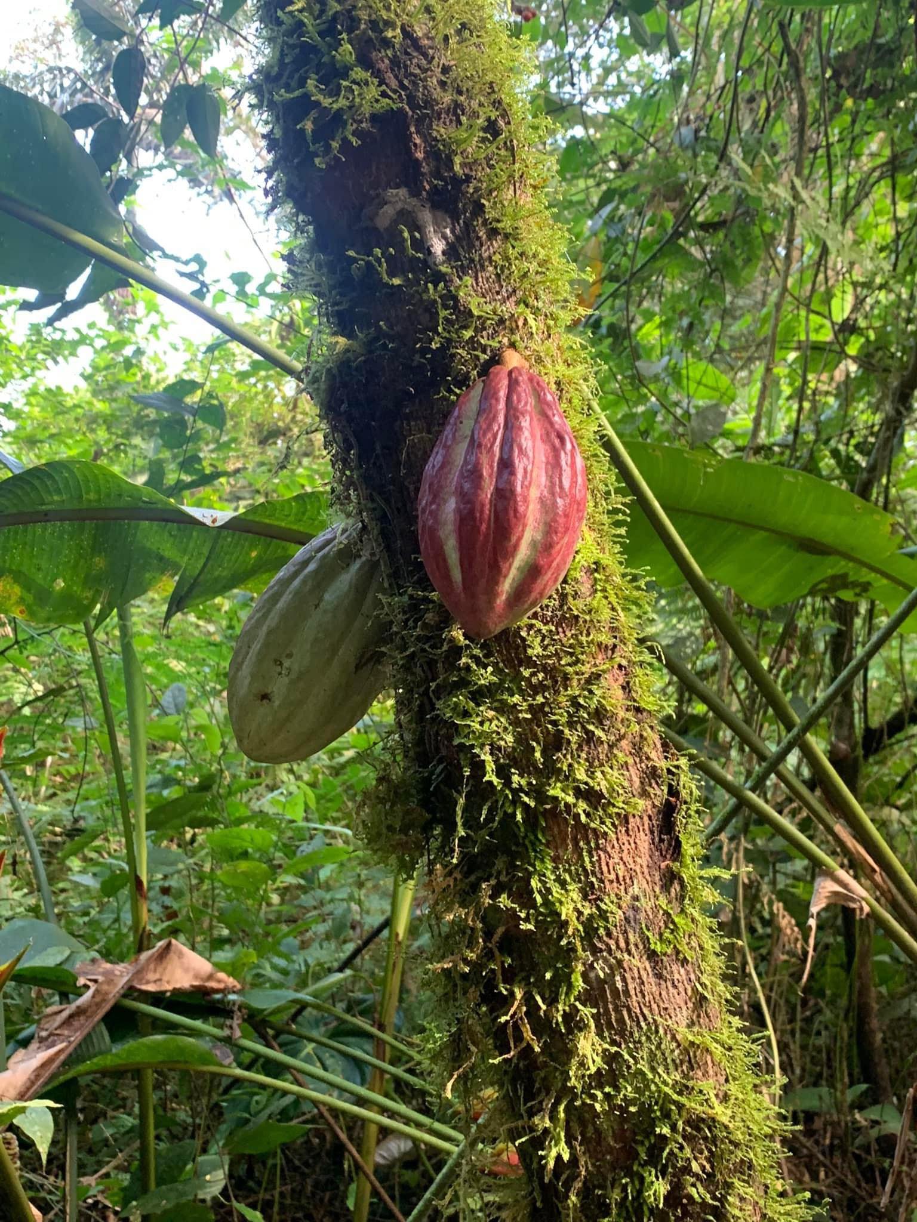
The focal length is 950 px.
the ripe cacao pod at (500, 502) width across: 9.7 centimeters
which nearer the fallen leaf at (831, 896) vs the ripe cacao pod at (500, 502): The ripe cacao pod
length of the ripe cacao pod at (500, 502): 16.1 centimeters
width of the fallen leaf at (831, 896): 5.0 centimeters
